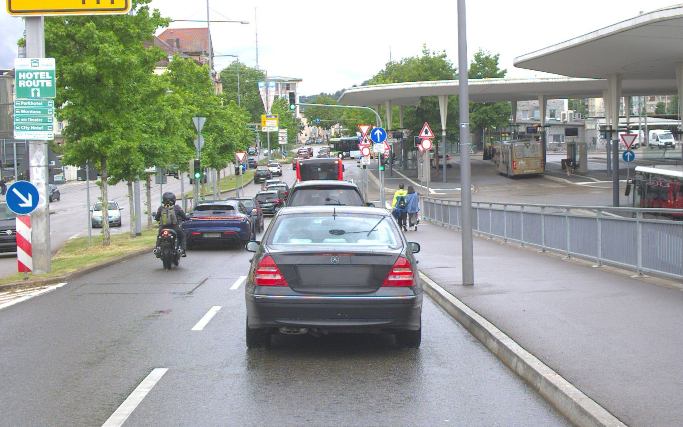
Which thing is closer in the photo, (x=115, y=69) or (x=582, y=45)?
(x=115, y=69)

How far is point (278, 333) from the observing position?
37.4ft

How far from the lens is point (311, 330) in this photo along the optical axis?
35.0 ft

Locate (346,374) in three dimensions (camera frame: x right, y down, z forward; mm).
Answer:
(60, 1387, 10321)

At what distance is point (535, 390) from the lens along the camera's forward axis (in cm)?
955

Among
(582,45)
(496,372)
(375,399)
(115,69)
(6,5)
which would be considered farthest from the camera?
(582,45)

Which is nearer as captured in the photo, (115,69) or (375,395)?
(375,395)

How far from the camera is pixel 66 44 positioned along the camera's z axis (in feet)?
106

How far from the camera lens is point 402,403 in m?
8.91

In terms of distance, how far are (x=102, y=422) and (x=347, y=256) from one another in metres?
3.31

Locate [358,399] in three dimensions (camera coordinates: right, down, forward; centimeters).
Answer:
(14, 141, 909)

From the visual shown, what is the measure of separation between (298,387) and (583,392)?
93.9 inches

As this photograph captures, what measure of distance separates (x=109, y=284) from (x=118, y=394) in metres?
11.4

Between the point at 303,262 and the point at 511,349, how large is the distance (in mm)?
2028

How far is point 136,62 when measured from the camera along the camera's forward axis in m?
32.1

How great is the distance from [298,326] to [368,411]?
90.7 inches

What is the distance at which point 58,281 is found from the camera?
20840 millimetres

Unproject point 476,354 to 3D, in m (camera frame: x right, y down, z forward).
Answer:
(1.31, 1.38, 11.63)

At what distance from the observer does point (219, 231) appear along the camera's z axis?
32.9 m

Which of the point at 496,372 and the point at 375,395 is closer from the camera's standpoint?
the point at 375,395

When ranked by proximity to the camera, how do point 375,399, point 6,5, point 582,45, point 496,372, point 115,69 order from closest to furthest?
point 375,399
point 496,372
point 6,5
point 115,69
point 582,45

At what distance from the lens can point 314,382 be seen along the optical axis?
32.5 ft

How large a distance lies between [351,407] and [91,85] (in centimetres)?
2544
